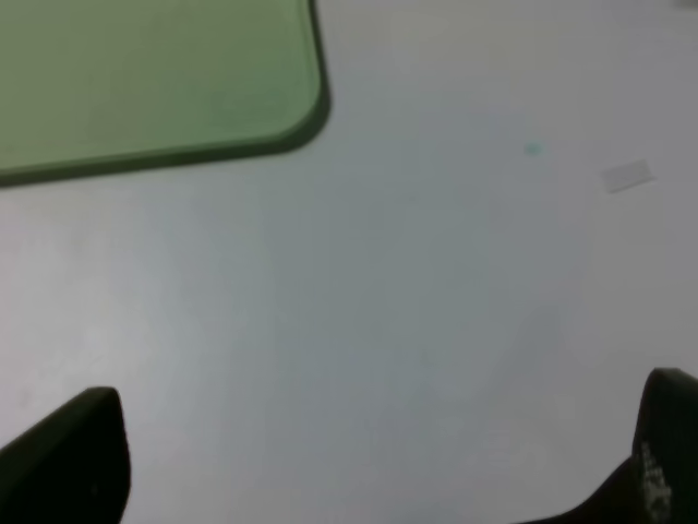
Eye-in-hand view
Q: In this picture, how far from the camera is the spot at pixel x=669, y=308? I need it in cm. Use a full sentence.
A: The spot at pixel x=669, y=308 has a depth from the camera of 33.3 centimetres.
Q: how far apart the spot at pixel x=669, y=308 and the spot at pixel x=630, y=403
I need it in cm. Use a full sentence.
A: Measured point to point, the spot at pixel x=669, y=308 and the spot at pixel x=630, y=403 are 5.3 centimetres apart.
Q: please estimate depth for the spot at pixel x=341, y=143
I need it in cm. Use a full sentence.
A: From the viewpoint of this photo, the spot at pixel x=341, y=143 is 35.0 centimetres away.
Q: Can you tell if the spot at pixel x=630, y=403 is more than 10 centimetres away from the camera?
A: yes
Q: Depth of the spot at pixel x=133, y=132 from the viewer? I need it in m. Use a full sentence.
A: Measured from the camera, the spot at pixel x=133, y=132 is 0.340 metres away.
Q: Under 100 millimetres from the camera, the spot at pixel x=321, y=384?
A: no
